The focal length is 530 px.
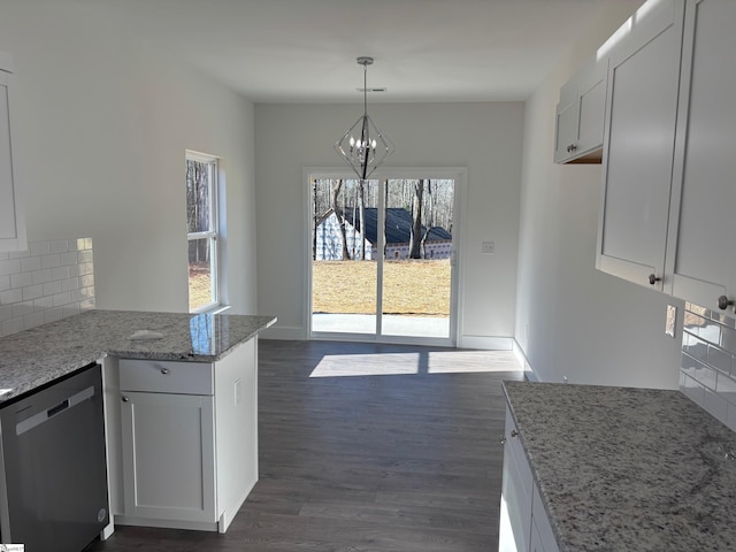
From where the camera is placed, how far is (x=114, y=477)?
8.04 feet

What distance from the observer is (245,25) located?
3404mm

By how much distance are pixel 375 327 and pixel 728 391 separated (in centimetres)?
483

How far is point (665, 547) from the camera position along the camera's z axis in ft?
3.41

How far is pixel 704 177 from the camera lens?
4.00 feet

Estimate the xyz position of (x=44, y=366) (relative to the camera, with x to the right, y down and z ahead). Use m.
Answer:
(-1.23, 0.34, 2.03)

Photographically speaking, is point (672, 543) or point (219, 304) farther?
point (219, 304)

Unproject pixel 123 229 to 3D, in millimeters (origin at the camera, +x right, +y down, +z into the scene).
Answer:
(-1616, -308, 3518)

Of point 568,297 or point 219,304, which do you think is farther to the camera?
point 219,304

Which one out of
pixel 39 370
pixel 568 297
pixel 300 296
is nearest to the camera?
pixel 39 370

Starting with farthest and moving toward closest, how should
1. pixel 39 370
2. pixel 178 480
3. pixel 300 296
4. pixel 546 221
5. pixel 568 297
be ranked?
1. pixel 300 296
2. pixel 546 221
3. pixel 568 297
4. pixel 178 480
5. pixel 39 370

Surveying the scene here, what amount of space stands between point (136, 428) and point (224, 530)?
0.65 m

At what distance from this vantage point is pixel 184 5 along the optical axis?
3.07m

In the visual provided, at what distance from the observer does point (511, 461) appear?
185 cm

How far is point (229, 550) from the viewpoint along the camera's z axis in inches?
94.3

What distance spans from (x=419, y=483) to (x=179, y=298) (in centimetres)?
243

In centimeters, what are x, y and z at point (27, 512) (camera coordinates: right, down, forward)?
(-120, 83, 188)

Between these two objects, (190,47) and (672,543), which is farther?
(190,47)

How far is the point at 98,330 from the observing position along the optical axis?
266 centimetres

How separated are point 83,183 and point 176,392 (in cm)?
155

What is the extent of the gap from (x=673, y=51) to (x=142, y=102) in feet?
11.0

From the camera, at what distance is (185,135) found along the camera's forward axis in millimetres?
4375

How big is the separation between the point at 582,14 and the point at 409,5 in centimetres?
105
